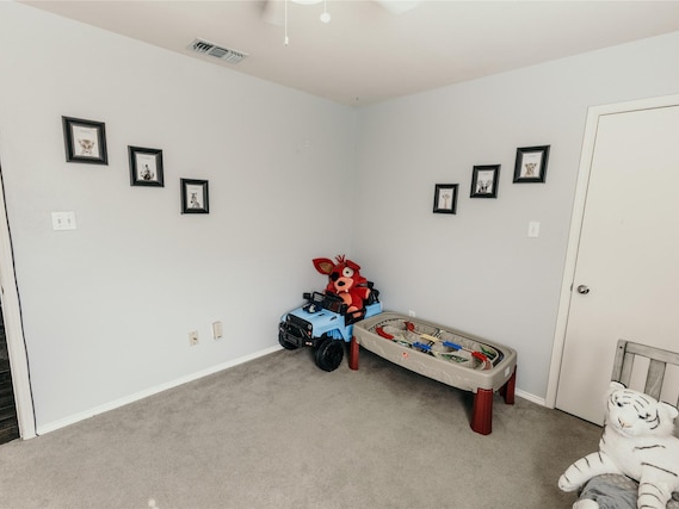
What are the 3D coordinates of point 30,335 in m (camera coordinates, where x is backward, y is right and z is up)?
(-1.93, -1.79, -0.47)

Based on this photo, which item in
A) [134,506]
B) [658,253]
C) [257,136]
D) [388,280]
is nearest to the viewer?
[134,506]

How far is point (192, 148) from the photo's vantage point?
2439 mm

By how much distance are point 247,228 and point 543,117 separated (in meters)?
2.31

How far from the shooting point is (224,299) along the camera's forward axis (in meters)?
2.77

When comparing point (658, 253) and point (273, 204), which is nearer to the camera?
point (658, 253)

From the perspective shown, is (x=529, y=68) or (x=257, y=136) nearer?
(x=529, y=68)

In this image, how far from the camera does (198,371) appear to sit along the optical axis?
8.85 feet

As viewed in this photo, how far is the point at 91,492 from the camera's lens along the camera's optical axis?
64.2 inches

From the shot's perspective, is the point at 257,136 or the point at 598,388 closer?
the point at 598,388

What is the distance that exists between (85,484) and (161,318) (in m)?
1.03

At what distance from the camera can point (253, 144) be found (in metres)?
2.77

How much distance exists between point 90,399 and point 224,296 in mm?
1090

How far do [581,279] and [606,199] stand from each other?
523 mm

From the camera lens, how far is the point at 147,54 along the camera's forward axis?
2.15 m

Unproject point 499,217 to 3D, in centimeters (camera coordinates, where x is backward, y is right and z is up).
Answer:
(-260, 120, 28)

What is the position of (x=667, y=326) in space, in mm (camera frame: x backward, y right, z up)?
(-2023, 1891, -413)

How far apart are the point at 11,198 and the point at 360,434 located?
2.39 metres

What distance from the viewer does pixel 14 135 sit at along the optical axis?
5.81 feet

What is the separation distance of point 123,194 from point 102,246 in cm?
35

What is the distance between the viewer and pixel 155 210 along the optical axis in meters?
2.31

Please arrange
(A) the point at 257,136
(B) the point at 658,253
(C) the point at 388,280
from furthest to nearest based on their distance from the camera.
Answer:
1. (C) the point at 388,280
2. (A) the point at 257,136
3. (B) the point at 658,253

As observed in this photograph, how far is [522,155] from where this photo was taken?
2.44 m
